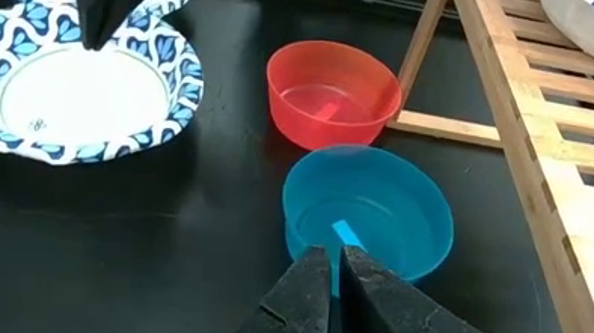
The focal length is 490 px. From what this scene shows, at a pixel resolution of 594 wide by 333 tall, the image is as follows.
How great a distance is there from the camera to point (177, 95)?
39.7 centimetres

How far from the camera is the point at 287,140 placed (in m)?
0.430

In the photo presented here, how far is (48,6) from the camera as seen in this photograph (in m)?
0.421

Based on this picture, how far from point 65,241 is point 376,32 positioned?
0.422 m

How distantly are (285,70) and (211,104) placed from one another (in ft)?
0.242

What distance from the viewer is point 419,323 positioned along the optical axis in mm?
70

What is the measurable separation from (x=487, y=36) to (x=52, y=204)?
298 millimetres

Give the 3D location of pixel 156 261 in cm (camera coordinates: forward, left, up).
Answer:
(32.3, 9.3, -6.3)

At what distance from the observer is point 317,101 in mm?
472

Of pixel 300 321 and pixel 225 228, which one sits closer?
pixel 300 321

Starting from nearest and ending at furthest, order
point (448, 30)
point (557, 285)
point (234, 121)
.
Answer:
1. point (557, 285)
2. point (234, 121)
3. point (448, 30)

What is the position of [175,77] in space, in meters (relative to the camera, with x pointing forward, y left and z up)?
(0.416, 0.101, 0.074)

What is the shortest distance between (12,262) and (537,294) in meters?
0.364

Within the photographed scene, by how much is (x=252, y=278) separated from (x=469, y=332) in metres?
0.270

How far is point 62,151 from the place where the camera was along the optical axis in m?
0.323

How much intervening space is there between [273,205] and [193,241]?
0.225 feet

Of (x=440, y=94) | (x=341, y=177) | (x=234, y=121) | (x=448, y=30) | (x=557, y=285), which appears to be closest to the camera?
(x=557, y=285)

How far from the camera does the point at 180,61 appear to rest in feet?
1.373

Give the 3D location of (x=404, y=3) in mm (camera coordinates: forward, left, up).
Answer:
(640, -137, 207)

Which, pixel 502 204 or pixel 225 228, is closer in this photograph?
pixel 225 228

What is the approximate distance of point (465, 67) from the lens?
57.6cm

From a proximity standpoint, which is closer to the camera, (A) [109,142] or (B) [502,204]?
(A) [109,142]

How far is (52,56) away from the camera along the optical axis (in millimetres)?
425
